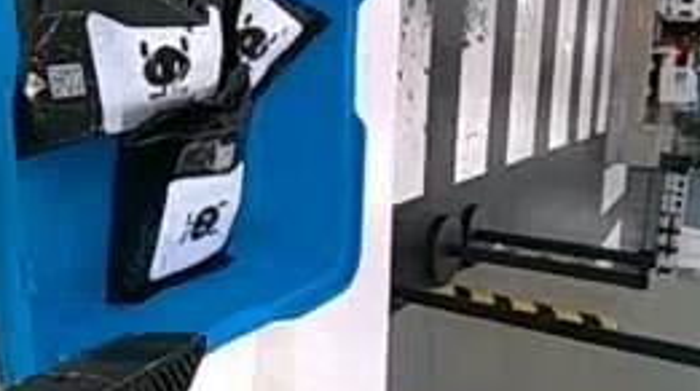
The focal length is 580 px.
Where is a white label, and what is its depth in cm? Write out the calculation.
Pixel: (154, 62)
Edge pixels: (98, 74), (218, 66)
Span in the image = sqrt((218 - 98)^2 + (74 - 66)^2) = 120 px
Actual span: about 6.1 cm
Depth = focal length * actual span / span in the image = 580 * 6.1 / 120 = 29.5 cm
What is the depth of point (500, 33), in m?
3.011
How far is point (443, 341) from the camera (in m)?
2.657
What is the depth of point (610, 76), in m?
6.133
